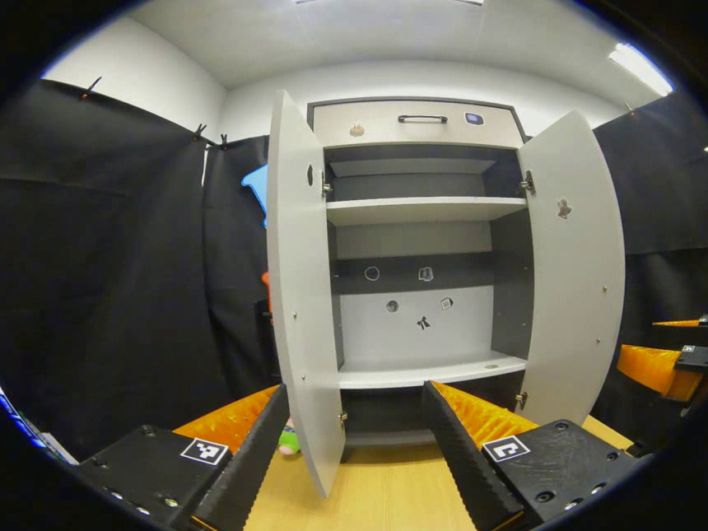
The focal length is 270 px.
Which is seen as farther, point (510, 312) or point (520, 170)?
point (510, 312)

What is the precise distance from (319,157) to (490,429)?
49.8 centimetres

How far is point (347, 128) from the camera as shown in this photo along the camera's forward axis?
0.47m

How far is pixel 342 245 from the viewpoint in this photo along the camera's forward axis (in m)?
0.73

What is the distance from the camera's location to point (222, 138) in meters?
0.90

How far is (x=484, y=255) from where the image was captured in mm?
690

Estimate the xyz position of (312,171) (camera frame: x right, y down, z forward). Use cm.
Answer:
(-6.8, -17.4, 40.3)

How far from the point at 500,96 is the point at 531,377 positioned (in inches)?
67.28

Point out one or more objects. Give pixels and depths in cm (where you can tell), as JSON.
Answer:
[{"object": "high shelf", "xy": [423, 211]}, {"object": "pale wood floor", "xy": [379, 500]}, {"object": "drawer", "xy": [416, 122], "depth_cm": 45.8}, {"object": "shoe cabinet", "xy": [423, 245], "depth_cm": 71.0}]

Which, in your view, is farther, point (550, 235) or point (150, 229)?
point (150, 229)

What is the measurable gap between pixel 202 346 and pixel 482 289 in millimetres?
929

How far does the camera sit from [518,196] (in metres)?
0.47

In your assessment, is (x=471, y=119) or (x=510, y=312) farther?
(x=510, y=312)

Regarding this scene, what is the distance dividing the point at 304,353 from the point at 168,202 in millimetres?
740

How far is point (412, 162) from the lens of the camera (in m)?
0.59

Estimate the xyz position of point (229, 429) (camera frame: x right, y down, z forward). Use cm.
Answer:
(-5.6, 8.1, 8.5)

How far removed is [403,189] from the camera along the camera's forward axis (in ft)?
2.29

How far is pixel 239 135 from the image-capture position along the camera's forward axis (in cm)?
127.1
